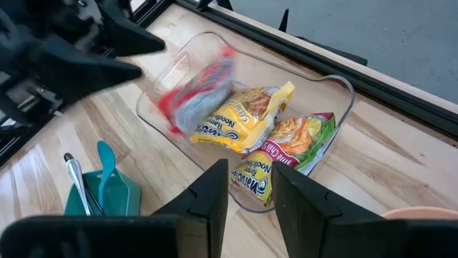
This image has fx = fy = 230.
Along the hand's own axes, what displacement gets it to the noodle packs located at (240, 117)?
Right 0.3 cm; down 3.4 cm; forward 18.5 cm
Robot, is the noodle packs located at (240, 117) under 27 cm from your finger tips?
Yes
